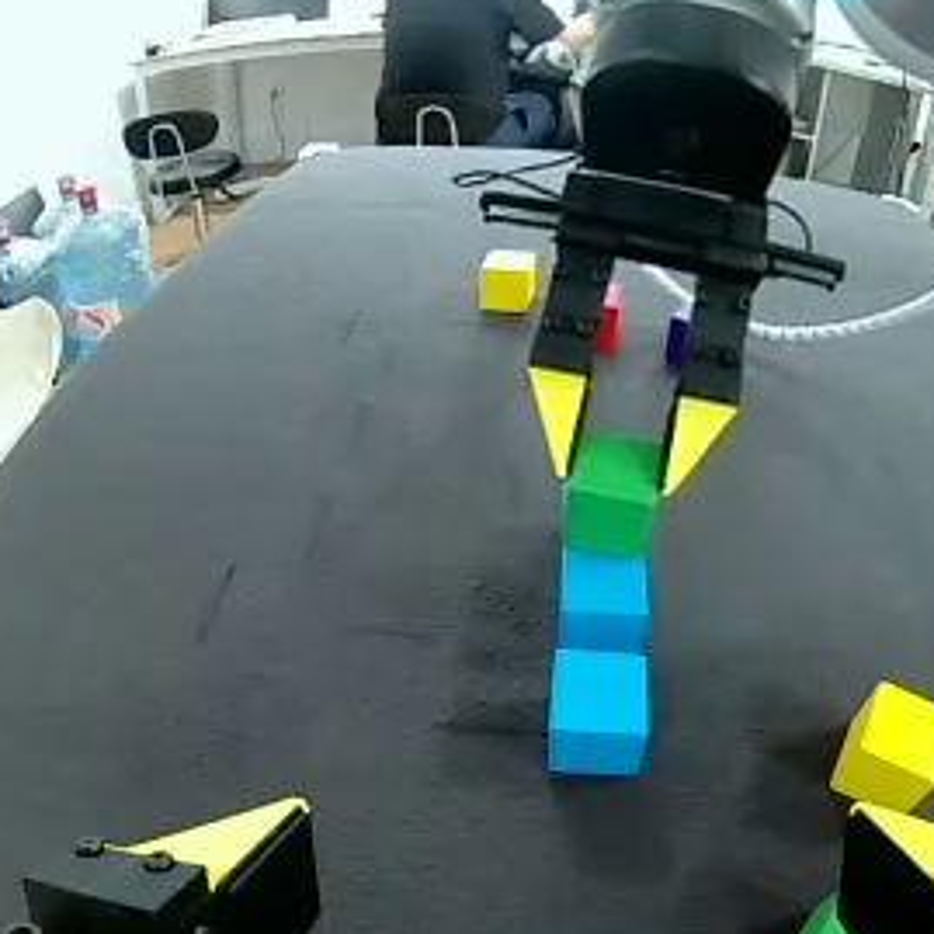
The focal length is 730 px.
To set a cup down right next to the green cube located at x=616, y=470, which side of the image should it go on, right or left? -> Right.
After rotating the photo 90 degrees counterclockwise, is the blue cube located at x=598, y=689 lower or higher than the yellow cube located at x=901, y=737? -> Lower.
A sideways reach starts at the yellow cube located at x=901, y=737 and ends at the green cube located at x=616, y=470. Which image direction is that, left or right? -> Left.
